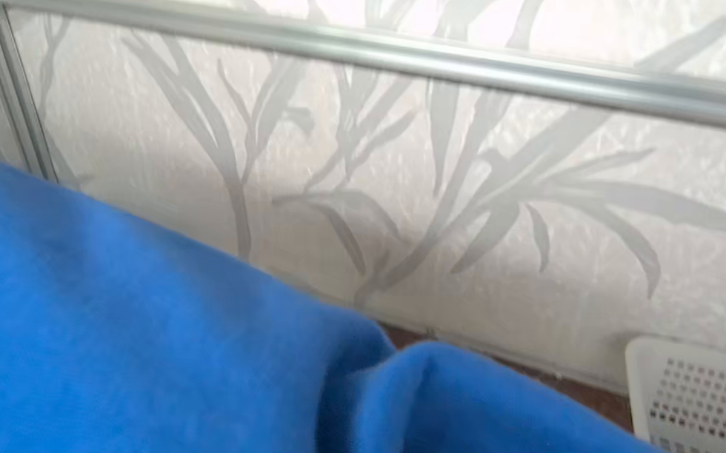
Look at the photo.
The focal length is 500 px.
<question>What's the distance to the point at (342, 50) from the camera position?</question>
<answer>Looks like 56.9 centimetres.</answer>
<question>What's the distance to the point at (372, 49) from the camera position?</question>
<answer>Looks like 55.8 centimetres.</answer>
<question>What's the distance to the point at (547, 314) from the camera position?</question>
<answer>Looks like 69.8 centimetres.</answer>
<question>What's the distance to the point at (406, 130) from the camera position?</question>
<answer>Looks like 62.0 centimetres.</answer>
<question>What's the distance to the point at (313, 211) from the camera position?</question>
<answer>Looks like 73.8 centimetres.</answer>
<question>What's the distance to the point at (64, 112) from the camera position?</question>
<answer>Looks like 79.9 centimetres.</answer>
